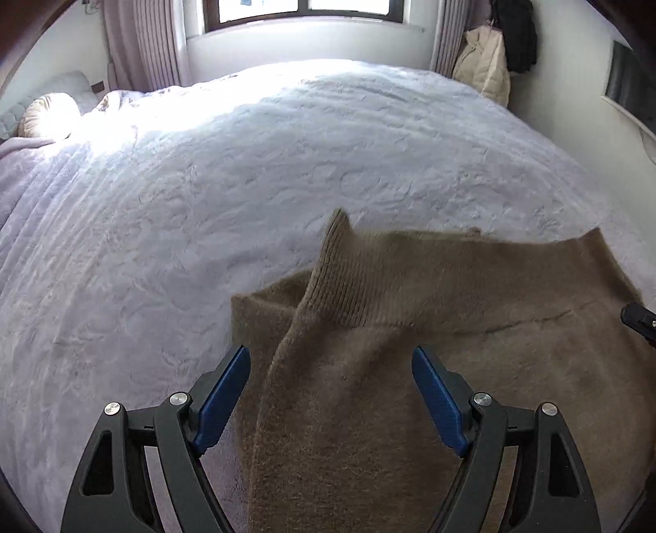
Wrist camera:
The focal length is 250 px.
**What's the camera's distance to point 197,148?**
0.299 m

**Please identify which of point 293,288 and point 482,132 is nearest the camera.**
Point 293,288

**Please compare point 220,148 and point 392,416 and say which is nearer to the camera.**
Point 392,416

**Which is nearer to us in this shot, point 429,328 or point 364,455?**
Point 364,455

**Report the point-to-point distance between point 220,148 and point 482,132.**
0.434 m

